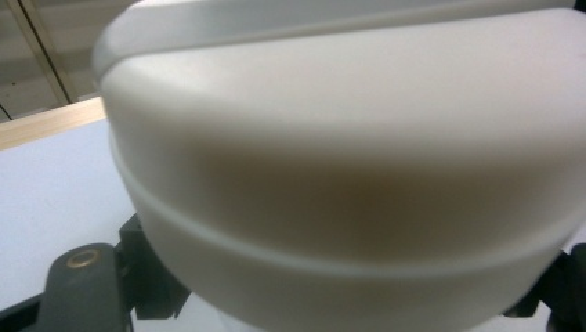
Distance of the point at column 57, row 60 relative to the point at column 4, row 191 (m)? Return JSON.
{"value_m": 1.217}
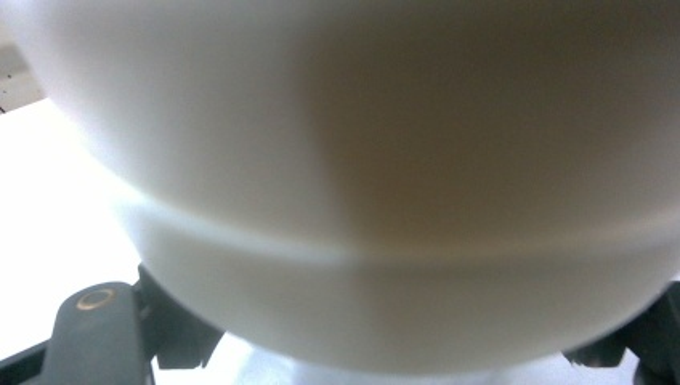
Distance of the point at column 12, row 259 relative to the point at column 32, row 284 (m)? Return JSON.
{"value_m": 0.021}
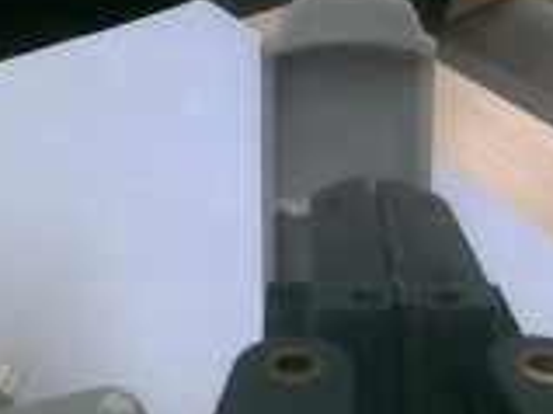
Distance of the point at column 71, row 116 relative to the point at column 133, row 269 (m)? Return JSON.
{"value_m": 0.122}
